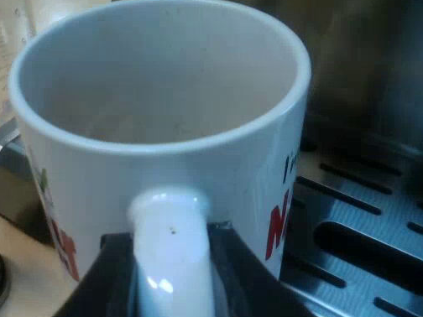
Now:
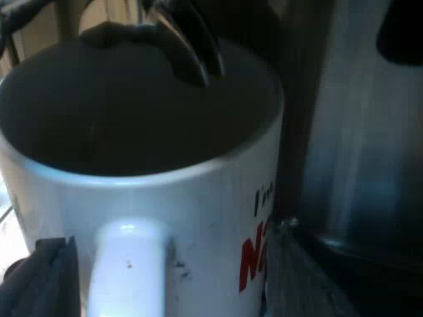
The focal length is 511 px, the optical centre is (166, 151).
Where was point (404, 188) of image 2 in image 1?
[385, 76]
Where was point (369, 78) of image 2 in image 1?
out of view
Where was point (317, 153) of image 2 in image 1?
[327, 44]
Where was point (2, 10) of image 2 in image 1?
out of view
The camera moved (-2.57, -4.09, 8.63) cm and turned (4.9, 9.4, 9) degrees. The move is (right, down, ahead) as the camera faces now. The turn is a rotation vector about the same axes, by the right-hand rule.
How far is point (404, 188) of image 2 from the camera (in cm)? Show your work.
Same point in image 1: (385, 76)
Lens distortion: small
With the camera's turn undone = (385, 76) rotated by (-4.9, -9.4, -9) degrees = (280, 98)
Parallax in x = 280 − 404 = -124 px
Pixels from centre = 280 − 166 = 114 px
Depth = (focal length × move right − pixels from centre × move ahead) ÷ parallax = (511 × (-2.57) − 114 × 8.63) ÷ (-124) = (-1313.27 − 983.82) ÷ (-124) = -2297.09 ÷ (-124) = 18.5 cm
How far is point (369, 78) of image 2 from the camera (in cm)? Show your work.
Same point in image 1: out of view, so can't triangulate
Depth by eye ≈ 16.4 cm
